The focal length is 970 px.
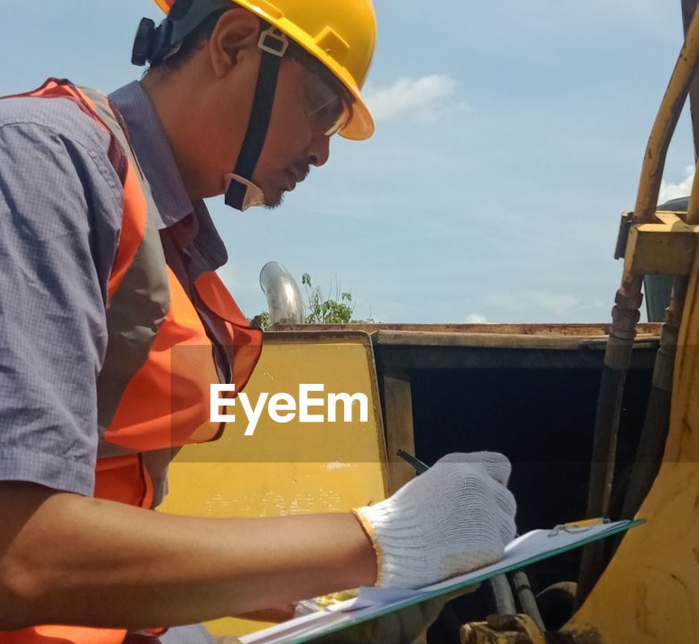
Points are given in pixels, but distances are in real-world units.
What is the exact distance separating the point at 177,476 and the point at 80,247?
1233mm

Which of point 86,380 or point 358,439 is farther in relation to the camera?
point 358,439

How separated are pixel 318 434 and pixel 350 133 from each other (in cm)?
73

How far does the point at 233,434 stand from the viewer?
220 centimetres

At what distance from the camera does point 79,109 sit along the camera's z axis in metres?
1.06

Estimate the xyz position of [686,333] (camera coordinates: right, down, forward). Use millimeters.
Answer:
(551, 20, 1587)

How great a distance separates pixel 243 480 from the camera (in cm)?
211

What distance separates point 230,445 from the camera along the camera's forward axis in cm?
218

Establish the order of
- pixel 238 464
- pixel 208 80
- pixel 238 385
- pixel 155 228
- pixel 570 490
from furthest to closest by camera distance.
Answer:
pixel 570 490 → pixel 238 464 → pixel 238 385 → pixel 208 80 → pixel 155 228

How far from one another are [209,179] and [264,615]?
648 mm

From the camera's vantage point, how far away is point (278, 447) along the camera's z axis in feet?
7.18

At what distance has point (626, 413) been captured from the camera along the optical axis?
8.91ft

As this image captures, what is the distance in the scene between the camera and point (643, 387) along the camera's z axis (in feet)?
8.63

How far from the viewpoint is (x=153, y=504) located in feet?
4.10

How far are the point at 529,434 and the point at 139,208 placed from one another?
6.71 ft

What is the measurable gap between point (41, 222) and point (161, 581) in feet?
1.16

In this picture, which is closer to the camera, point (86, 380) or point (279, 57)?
point (86, 380)

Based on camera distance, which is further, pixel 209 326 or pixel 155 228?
pixel 209 326

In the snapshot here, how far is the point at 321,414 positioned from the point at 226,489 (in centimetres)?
30

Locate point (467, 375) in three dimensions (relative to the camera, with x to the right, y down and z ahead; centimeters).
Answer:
(33, 15, 270)

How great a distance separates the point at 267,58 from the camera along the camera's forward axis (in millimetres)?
1406

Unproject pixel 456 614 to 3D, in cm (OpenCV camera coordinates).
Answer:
(29, 79, 255)

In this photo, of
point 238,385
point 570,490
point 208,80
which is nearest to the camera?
point 208,80
